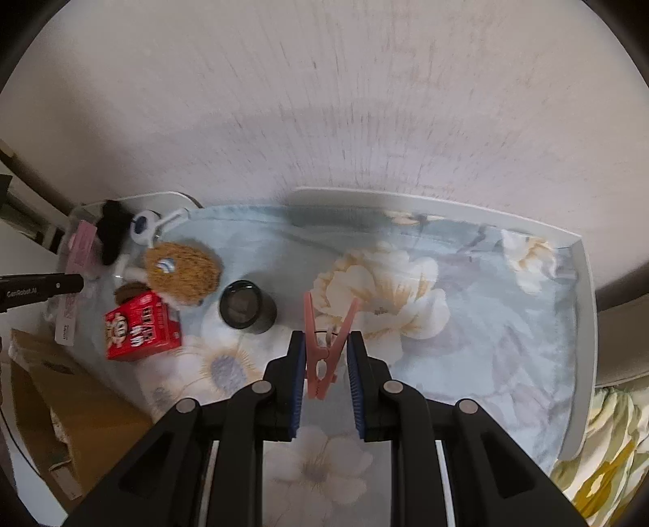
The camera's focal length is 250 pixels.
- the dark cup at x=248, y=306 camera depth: 189 millimetres
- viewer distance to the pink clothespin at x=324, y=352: 127 millimetres
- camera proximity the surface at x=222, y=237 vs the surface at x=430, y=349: the surface at x=430, y=349
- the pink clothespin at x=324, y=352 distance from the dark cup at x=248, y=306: 87 millimetres
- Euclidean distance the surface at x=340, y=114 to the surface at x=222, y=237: 160 millimetres
